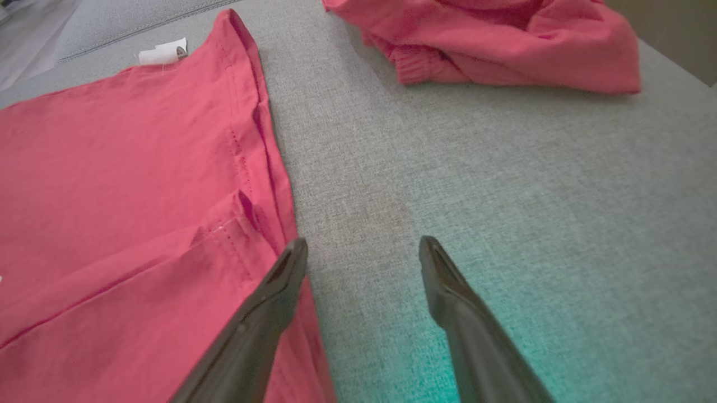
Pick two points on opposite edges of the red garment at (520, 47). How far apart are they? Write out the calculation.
True span: about 12.8 cm
Endpoints: (377, 47), (637, 47)
Apparent span = 637 - 377 = 260 px
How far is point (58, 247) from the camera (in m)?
0.12
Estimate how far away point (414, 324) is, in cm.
9.8
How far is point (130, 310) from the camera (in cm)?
10.1
